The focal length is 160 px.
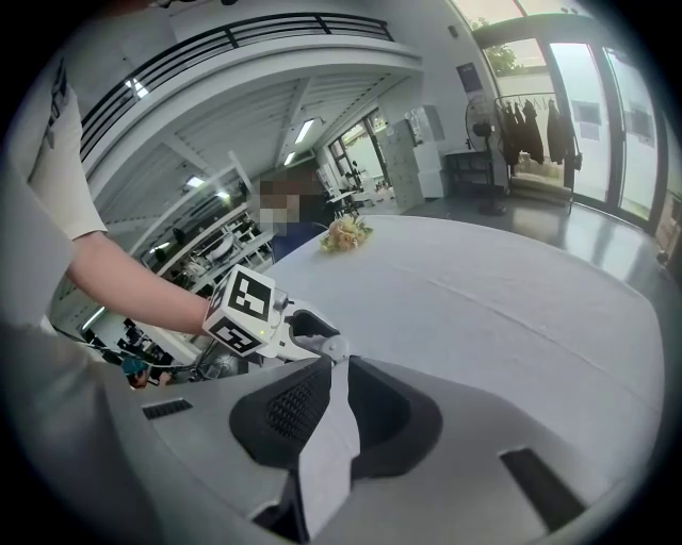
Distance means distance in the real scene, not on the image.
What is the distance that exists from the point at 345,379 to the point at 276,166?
6.34 meters

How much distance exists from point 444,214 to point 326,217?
1770 millimetres

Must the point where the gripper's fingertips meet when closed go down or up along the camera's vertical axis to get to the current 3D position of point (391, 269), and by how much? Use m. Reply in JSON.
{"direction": "up", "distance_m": 0.070}

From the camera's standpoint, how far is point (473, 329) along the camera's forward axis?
0.20 m

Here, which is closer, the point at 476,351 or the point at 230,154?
the point at 476,351

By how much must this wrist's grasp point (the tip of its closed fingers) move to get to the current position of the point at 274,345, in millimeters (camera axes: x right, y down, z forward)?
(-79, 37, 85)

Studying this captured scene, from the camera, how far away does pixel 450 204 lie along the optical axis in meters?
2.25

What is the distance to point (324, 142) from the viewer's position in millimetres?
4392

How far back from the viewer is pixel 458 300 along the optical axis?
0.794 ft

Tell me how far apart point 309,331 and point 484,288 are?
0.33 meters

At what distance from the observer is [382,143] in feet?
9.39

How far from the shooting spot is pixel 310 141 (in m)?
4.31

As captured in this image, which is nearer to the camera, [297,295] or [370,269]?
[370,269]

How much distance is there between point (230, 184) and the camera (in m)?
1.76

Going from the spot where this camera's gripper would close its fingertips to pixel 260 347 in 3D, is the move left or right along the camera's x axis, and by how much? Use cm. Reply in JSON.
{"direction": "left", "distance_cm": 8.4}

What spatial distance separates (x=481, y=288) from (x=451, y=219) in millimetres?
2238

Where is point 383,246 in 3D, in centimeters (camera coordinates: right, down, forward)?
(13.3, -9.5, 48.6)

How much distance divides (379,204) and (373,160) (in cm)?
137.0

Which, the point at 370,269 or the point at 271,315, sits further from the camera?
the point at 370,269

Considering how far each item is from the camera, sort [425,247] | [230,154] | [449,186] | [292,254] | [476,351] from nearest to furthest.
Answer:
1. [476,351]
2. [425,247]
3. [292,254]
4. [230,154]
5. [449,186]

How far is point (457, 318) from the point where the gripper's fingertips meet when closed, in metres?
0.23

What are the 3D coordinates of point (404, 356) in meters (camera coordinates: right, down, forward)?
(0.096, 0.119, 0.217)

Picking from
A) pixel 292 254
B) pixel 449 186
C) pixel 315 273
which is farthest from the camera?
pixel 449 186

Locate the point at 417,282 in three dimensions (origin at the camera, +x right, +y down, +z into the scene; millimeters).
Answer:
(161, 12, 318)

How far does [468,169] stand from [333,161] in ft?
13.85

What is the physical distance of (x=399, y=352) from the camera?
0.23 meters

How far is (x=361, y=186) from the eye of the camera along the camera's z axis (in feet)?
15.71
